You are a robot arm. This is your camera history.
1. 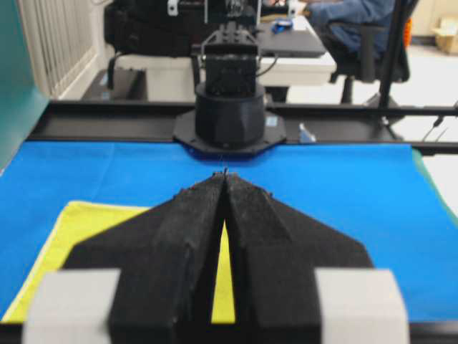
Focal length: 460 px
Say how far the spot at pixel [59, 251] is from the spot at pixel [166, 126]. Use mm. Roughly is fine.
821 millimeters
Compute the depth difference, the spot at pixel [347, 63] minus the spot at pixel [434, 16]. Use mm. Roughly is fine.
-1926 millimeters
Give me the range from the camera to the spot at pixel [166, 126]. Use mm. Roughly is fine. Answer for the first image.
915 millimeters
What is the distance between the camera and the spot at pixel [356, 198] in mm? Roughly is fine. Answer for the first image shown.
130 millimeters
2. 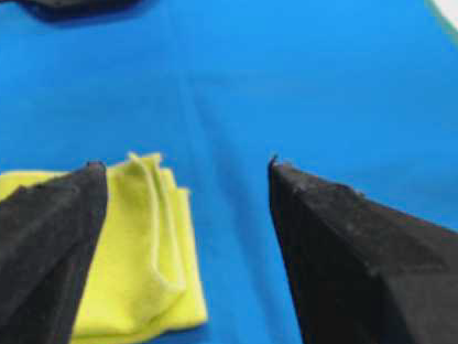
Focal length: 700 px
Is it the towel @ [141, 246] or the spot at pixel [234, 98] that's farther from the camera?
the spot at pixel [234, 98]
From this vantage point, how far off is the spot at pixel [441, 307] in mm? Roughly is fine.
91 millimeters
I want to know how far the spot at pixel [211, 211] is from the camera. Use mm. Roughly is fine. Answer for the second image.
515 millimeters
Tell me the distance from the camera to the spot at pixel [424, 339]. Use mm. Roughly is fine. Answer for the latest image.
89 millimeters
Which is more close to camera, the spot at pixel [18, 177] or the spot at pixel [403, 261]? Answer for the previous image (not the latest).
the spot at pixel [403, 261]
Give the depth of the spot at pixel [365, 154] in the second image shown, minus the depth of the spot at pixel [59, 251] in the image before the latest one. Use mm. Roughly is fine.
443 millimeters
